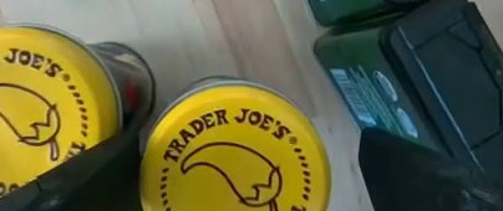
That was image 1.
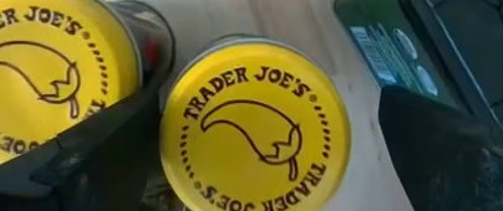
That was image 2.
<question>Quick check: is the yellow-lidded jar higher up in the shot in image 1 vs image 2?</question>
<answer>no</answer>
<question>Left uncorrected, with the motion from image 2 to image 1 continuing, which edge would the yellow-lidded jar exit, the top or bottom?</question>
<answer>bottom</answer>
